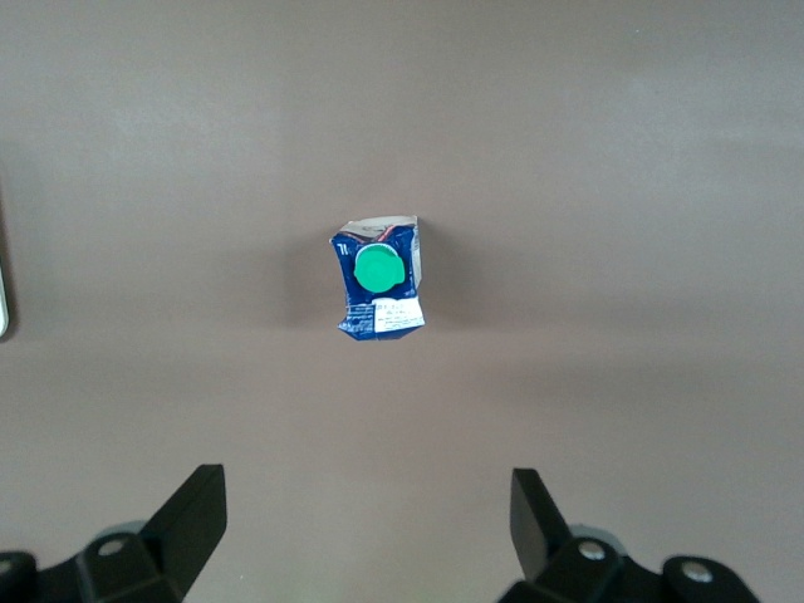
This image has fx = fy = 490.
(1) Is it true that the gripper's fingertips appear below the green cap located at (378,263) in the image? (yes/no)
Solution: Yes.
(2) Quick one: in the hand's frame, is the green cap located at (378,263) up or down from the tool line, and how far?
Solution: Up by 2.6in.
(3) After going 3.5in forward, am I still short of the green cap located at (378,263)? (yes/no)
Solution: Yes.
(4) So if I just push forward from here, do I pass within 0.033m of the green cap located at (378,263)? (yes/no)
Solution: No.
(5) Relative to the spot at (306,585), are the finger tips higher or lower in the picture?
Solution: Higher.
